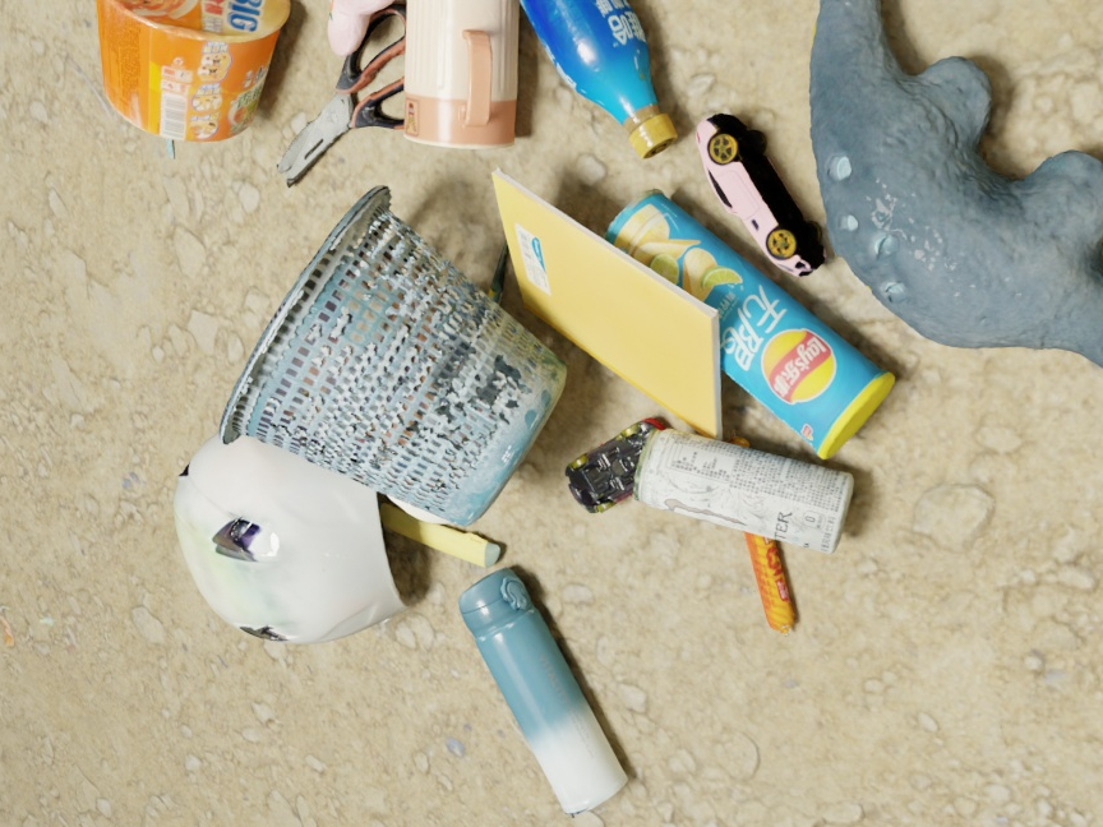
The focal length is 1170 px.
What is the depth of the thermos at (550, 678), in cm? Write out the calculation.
Edges: (483, 577), (603, 803)
Actual span parallel to the image plane ~ 22.5 cm
Span in the image = sqrt((603 - 483)**2 + (803 - 577)**2) = 256 px
Distance from the camera = focal length * actual span / span in the image = 1170 * 22.5 / 256 = 102.8 cm
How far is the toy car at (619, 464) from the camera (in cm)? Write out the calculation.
Edges: (569, 488), (668, 427)
Actual span parallel to the image plane ~ 9.1 cm
Span in the image = sqrt((668 - 569)**2 + (488 - 427)**2) = 116 px
Distance from the camera = focal length * actual span / span in the image = 1170 * 9.1 / 116 = 91.8 cm
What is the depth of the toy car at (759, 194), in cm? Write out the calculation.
Edges: (712, 115), (806, 275)
Actual span parallel to the image plane ~ 12.2 cm
Span in the image = sqrt((806 - 712)**2 + (275 - 115)**2) = 186 px
Distance from the camera = focal length * actual span / span in the image = 1170 * 12.2 / 186 = 76.7 cm
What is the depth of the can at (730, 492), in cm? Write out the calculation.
Edges: (638, 463), (845, 515)
Actual span parallel to the image plane ~ 15.0 cm
Span in the image = sqrt((845 - 638)**2 + (515 - 463)**2) = 213 px
Distance from the camera = focal length * actual span / span in the image = 1170 * 15.0 / 213 = 82.4 cm
